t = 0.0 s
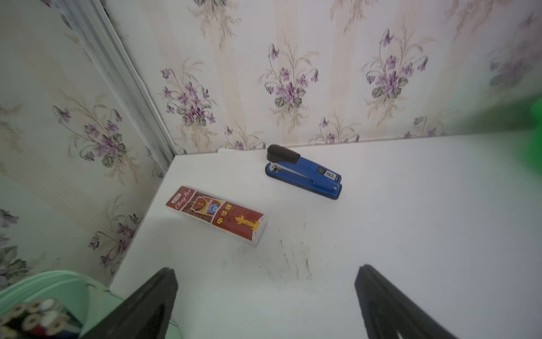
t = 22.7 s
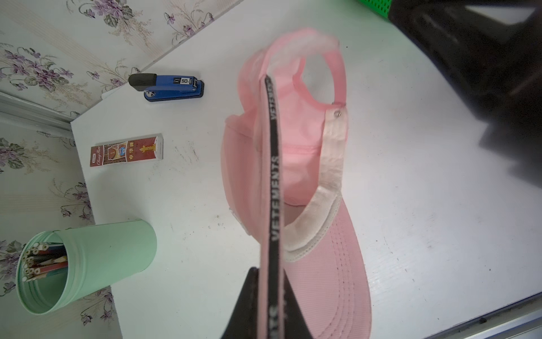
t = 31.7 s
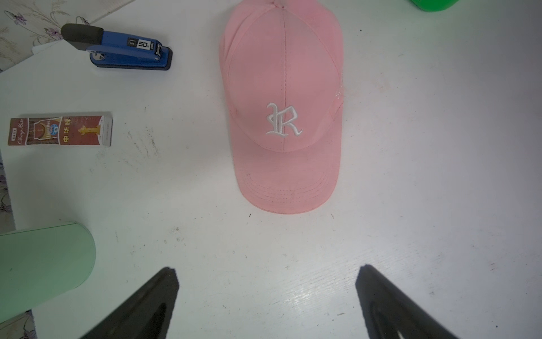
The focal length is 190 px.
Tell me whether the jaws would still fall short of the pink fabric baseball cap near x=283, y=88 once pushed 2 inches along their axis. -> yes
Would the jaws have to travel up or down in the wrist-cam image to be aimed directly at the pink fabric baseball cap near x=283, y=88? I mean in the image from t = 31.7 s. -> up
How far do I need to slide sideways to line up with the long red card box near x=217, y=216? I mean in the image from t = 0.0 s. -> 3 inches left
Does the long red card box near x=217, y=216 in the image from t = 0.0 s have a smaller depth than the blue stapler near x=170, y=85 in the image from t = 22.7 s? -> yes
